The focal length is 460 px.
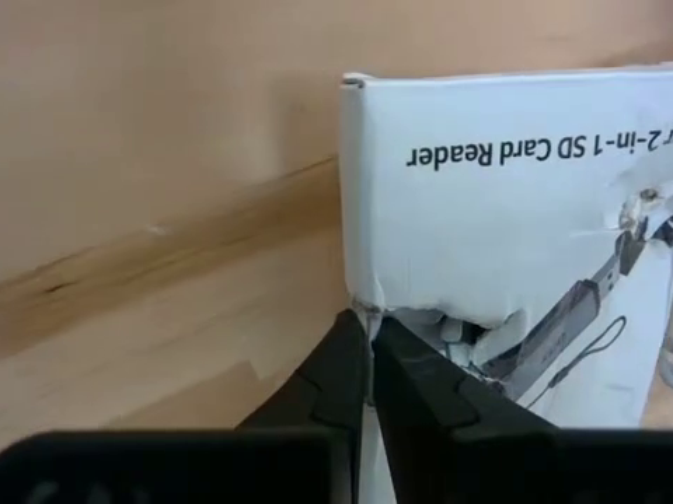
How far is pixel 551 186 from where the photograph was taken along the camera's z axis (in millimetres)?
106

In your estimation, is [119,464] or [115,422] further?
[115,422]

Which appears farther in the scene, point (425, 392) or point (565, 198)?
point (565, 198)

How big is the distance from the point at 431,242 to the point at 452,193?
0.012 metres

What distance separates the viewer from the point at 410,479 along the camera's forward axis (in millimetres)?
74

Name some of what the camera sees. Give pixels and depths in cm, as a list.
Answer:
- white card pack (519, 210): 10.5 cm

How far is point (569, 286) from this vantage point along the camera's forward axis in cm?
11.7

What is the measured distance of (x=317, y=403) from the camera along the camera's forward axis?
64 millimetres

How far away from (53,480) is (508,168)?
0.097m

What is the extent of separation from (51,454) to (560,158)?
0.108m

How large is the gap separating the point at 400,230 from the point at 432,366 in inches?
1.27

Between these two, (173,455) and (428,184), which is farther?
(428,184)

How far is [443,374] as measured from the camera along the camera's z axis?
7.4 centimetres

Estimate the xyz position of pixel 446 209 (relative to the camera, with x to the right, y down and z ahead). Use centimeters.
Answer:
(2.4, -0.9, 10.0)

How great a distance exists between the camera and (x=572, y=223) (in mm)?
112

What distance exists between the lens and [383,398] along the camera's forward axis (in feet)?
0.294

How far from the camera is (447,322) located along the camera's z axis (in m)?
0.109

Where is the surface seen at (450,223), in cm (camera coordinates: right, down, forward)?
(2.5, -0.6, 10.1)
